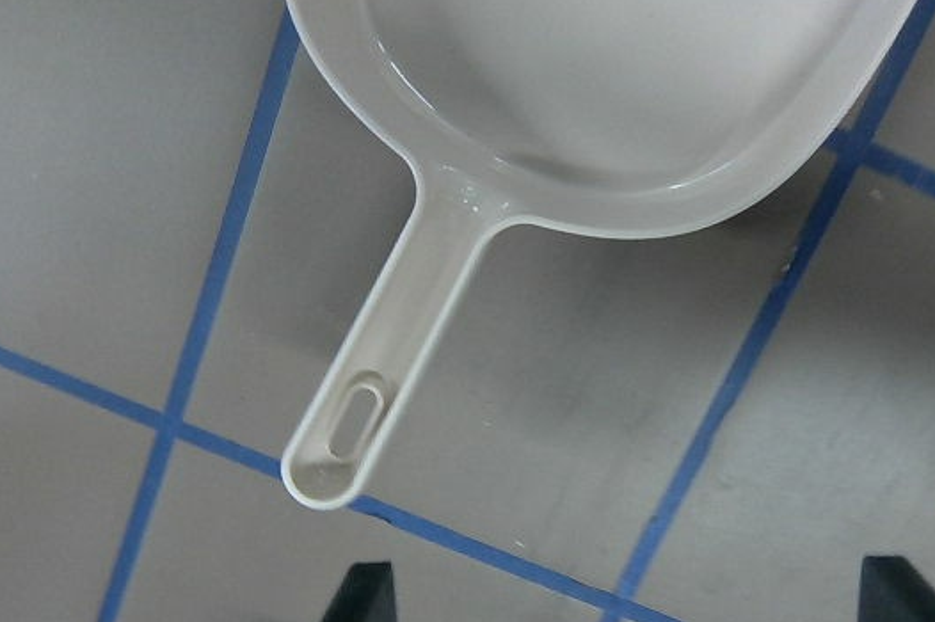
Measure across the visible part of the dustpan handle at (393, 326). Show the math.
Actual span ~ 13.1 cm
Opposite edges: (299, 499), (472, 183)
Apparent span = sqrt((472 - 299)**2 + (499 - 183)**2) = 360 px
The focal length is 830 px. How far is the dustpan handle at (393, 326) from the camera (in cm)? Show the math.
Depth = focal length * actual span / apparent span = 830 * 13.1 / 360 = 30.2 cm
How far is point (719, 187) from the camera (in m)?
0.342
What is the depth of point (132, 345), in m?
0.383
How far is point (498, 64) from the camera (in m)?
0.342
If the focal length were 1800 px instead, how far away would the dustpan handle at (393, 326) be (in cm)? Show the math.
Depth = focal length * actual span / apparent span = 1800 * 13.1 / 360 = 65.5 cm
